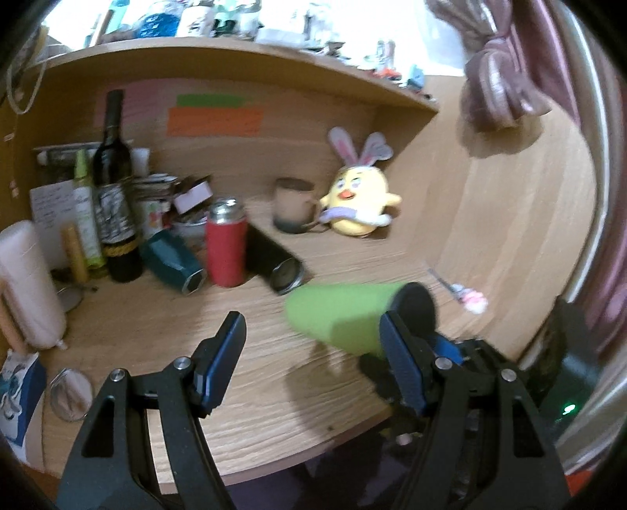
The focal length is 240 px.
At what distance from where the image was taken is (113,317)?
23.7 centimetres

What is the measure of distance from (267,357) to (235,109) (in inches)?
18.87

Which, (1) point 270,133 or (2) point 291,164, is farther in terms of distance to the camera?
(2) point 291,164

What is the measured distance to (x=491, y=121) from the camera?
0.267 metres

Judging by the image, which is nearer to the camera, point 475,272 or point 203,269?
point 203,269

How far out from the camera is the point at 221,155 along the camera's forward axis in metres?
0.472

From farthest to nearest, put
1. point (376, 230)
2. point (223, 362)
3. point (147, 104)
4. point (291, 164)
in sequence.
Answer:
point (376, 230) > point (291, 164) > point (147, 104) > point (223, 362)

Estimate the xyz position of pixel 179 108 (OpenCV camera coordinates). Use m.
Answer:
(-0.276, -0.301, 0.371)

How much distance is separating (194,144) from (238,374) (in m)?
0.451

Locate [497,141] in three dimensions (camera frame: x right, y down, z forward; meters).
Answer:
(0.350, -0.214, 0.319)

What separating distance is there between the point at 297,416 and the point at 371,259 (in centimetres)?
37.9

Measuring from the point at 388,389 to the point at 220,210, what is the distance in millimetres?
282

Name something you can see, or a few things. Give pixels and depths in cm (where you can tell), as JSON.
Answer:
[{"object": "yellow plush chick", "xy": [358, 203], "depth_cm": 53.8}, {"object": "wooden desk", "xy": [250, 361], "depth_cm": 24.4}, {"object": "pink jug", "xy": [27, 283]}, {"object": "red flask", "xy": [225, 243], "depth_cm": 31.4}, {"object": "green cup", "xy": [340, 313]}, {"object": "wine bottle", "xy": [116, 192], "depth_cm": 24.0}]

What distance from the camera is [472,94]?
275 mm

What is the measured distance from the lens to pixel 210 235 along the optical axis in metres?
0.309

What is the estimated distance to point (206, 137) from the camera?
1.427 feet

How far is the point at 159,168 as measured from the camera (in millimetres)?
413

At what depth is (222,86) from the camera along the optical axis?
39.0cm
